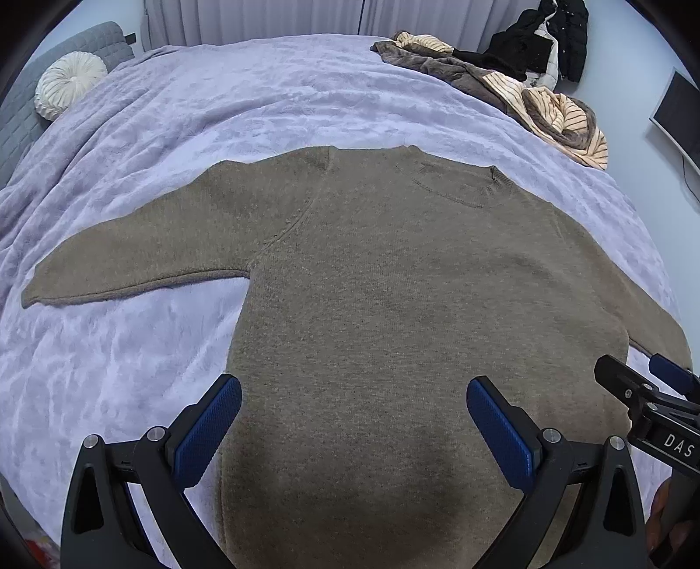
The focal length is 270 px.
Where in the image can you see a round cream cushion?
[70,83]

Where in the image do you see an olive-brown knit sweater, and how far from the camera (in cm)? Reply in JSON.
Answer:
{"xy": [394, 298], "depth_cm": 21.6}

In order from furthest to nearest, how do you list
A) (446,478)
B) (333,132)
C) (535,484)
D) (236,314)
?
1. (333,132)
2. (236,314)
3. (446,478)
4. (535,484)

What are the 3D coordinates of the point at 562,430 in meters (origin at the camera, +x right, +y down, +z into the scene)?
(0.183, 0.114, 0.161)

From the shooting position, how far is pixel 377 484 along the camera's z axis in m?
0.14

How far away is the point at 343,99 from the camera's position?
0.37 meters

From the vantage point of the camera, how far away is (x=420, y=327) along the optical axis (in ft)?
0.67

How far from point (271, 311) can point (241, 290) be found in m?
0.04

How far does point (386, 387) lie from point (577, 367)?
19.9 centimetres

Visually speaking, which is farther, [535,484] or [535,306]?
[535,306]

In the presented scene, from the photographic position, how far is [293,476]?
145 millimetres

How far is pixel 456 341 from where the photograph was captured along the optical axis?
0.653ft

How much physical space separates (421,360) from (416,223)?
0.464ft

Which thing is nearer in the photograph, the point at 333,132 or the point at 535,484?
the point at 535,484

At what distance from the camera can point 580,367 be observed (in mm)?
191

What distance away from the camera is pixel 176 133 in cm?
33.3

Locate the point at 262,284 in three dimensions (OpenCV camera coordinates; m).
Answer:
(-0.073, -0.012, 0.210)

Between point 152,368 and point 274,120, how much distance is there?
0.37 meters

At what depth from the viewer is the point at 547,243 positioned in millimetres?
273
